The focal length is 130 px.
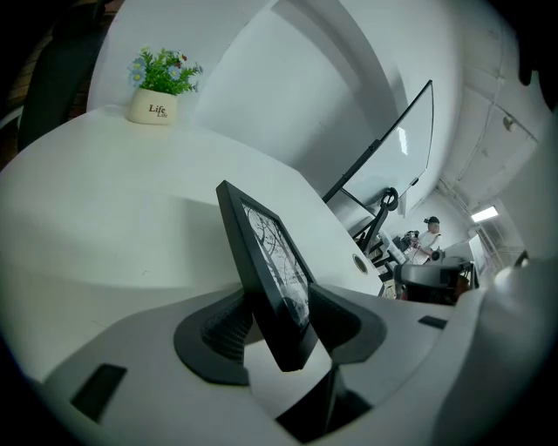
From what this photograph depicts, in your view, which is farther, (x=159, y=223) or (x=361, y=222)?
(x=361, y=222)

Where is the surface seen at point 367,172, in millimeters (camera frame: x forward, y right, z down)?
(649, 498, -288)

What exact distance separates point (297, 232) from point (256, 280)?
0.158m

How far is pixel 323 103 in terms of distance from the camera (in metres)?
0.536

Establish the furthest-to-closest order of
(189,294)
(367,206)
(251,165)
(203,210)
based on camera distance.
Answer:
(367,206), (251,165), (203,210), (189,294)

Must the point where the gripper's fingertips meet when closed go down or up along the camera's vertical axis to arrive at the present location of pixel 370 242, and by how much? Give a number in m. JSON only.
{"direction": "down", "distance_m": 0.111}

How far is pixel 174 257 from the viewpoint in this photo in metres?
0.093

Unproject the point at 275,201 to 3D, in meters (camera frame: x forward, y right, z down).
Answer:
(0.268, -0.011, -0.042)

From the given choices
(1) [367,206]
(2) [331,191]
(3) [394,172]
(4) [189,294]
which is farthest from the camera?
(1) [367,206]

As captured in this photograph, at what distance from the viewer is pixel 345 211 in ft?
5.171

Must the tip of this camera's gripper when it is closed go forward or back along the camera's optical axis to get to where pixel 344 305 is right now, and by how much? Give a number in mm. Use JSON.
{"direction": "back", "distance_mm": 47}

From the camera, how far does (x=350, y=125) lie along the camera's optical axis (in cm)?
68.1

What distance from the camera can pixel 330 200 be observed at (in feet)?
4.156

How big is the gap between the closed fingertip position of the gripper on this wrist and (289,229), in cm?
12.3

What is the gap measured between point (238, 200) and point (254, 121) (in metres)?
0.606

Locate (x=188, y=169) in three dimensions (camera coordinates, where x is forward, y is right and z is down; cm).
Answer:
(17.6, -14.5, -8.4)

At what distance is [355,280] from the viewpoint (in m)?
0.240

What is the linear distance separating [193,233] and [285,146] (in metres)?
0.718

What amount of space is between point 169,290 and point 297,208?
0.280 metres

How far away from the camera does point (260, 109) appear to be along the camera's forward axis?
48.5cm

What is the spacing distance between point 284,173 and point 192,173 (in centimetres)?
34.4

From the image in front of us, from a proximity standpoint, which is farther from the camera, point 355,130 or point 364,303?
point 355,130

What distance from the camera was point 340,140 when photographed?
749 millimetres

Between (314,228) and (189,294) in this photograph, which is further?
(314,228)

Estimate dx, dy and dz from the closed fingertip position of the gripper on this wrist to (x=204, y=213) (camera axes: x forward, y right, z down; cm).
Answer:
(3.4, -9.8, -6.3)

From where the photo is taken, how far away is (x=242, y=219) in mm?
112

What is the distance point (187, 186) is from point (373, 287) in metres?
0.433
